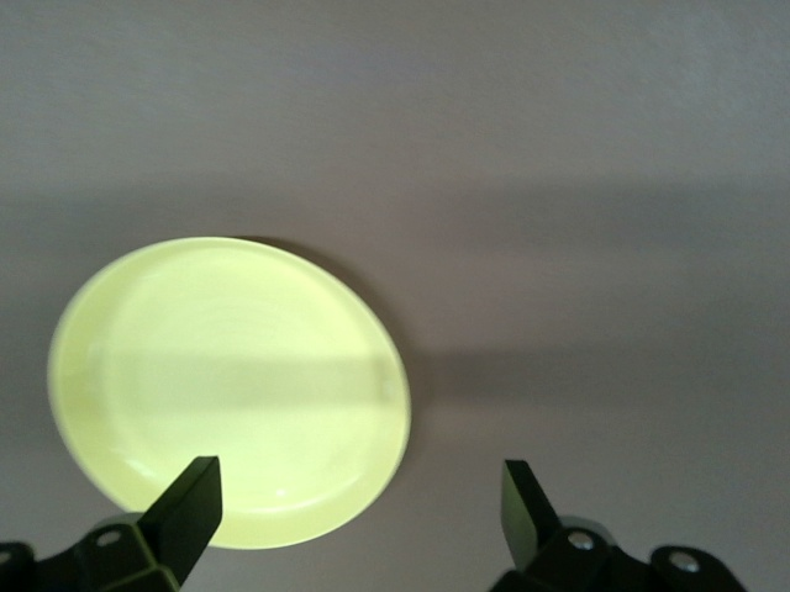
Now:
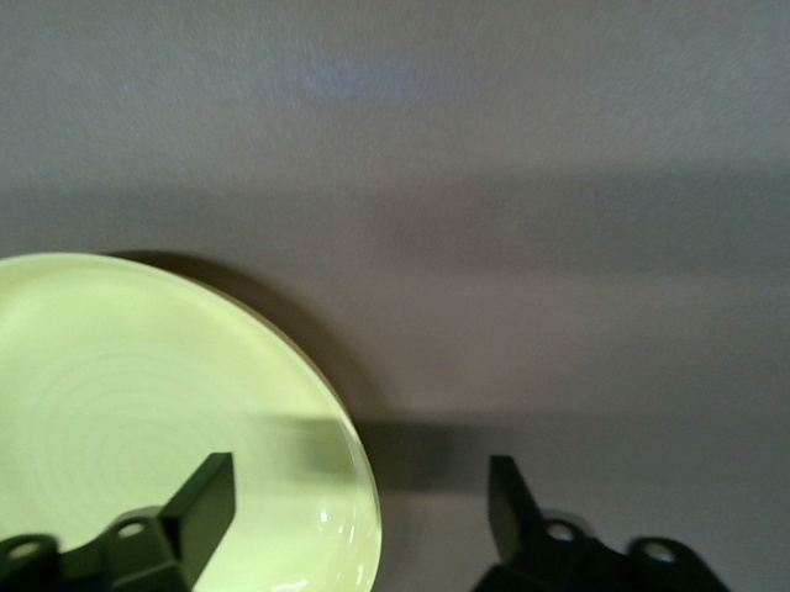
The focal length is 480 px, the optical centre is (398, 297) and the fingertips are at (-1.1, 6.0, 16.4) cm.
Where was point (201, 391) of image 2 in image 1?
[286, 334]
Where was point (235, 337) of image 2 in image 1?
[314, 295]
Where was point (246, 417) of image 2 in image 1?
[317, 352]
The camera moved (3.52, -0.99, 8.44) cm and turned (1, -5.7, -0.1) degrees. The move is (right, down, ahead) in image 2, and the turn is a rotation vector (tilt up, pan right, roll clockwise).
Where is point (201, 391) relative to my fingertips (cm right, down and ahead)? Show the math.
In image 1: (286, 334)
Lens distortion: small
Without the rotation = (286, 334) rotated by (-1, 5.7, 0.1) degrees = (335, 342)
Parallax in x = 335 - 201 = 134 px
Pixels from centre = 335 - 398 = -63 px
Depth = (focal length * move right - pixels from centre * move ahead) / parallax = (480 * 3.52 - (-63) * 8.44) / 134 = (1689.6 - (-531.72)) / 134 = 2221.32 / 134 = 16.6 cm
Right of the camera = (x - centre x) * depth / focal length = (201 - 398) * 16.6 / 480 = -6.8 cm
Down from the camera = (y - centre y) * depth / focal length = (391 - 297) * 16.6 / 480 = 3.3 cm
From the fingertips = (right, down, depth) - fingertips = (-6.8, 3.3, 16.6) - (-1.1, 6.0, 16.4) = (-5.7, -2.7, 0.2) cm
Would the fingertips close on that exact spot? no
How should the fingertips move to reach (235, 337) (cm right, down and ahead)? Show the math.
In image 1: (314, 295)
Lens distortion: small
Without the rotation = (314, 295) rotated by (-1, 5.7, 0.1) degrees = (363, 303)
Parallax in x = 363 - 235 = 128 px
Pixels from centre = 363 - 398 = -35 px
Depth = (focal length * move right - pixels from centre * move ahead) / parallax = (480 * 3.52 - (-35) * 8.44) / 128 = (1689.6 - (-295.4)) / 128 = 1985 / 128 = 15.5 cm
Right of the camera = (x - centre x) * depth / focal length = (235 - 398) * 15.5 / 480 = -5.3 cm
Down from the camera = (y - centre y) * depth / focal length = (337 - 297) * 15.5 / 480 = 1.3 cm
From the fingertips = (right, down, depth) - fingertips = (-5.3, 1.3, 15.5) - (-1.1, 6.0, 16.4) = (-4.2, -4.7, -0.9) cm
Would the fingertips close on that exact spot? no
